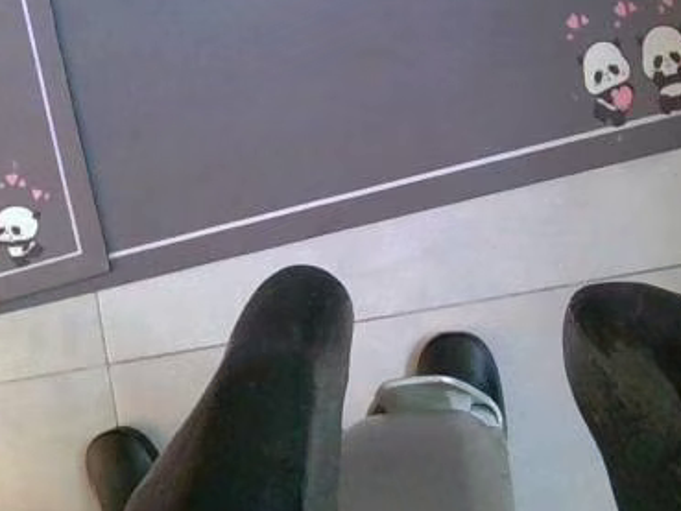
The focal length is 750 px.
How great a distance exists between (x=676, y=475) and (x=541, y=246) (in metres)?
0.559

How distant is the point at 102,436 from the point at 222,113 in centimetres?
30.9

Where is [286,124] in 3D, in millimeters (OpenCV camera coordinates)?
(-46, -115, 655)

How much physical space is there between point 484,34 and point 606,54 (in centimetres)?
10.1

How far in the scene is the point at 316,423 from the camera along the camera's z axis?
6.7 centimetres

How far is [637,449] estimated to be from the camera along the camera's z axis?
0.251ft

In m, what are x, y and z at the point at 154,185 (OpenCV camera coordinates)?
(-0.166, -0.063, 0.679)

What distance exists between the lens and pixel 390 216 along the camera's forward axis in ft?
2.083

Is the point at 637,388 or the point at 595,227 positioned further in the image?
the point at 595,227

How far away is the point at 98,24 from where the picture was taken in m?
0.692

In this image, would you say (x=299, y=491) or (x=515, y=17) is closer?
(x=299, y=491)

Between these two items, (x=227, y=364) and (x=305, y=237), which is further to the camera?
(x=305, y=237)

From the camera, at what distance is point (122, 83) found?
0.686 meters

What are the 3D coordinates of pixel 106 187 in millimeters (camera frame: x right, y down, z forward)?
(-212, -62, 688)

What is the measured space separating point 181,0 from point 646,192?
0.435m

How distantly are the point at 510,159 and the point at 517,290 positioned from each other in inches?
4.30

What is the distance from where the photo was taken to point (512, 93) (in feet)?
2.021

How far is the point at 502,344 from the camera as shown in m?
0.612

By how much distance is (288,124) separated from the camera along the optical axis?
2.148 feet

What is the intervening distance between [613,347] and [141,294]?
2.083ft

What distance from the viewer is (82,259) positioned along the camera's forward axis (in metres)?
0.689
